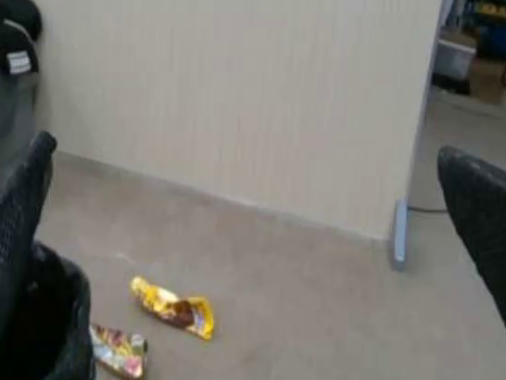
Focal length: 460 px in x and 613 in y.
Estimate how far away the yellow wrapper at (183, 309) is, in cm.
91.5
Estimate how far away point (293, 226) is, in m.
1.381
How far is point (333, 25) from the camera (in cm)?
129.0
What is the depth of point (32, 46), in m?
1.424
